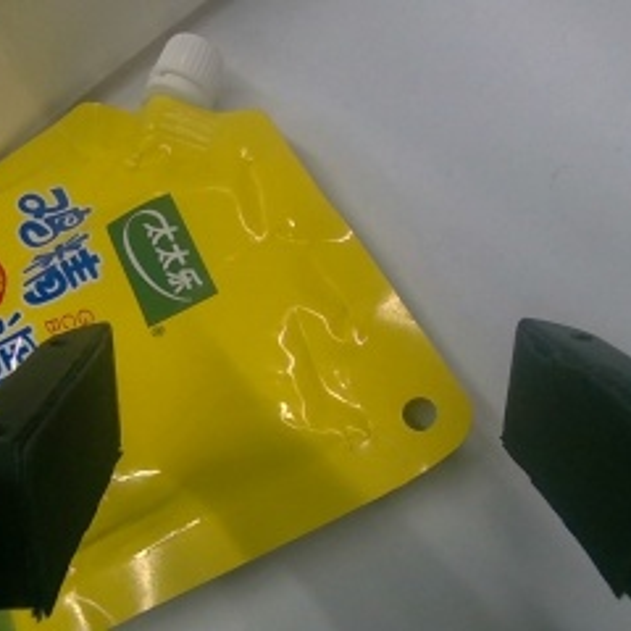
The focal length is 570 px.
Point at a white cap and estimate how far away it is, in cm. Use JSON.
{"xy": [177, 59], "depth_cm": 16.5}
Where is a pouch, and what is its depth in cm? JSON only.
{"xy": [235, 264], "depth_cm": 13.8}
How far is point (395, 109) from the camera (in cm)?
16.3
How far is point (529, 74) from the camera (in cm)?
15.5
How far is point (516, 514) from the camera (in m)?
0.11
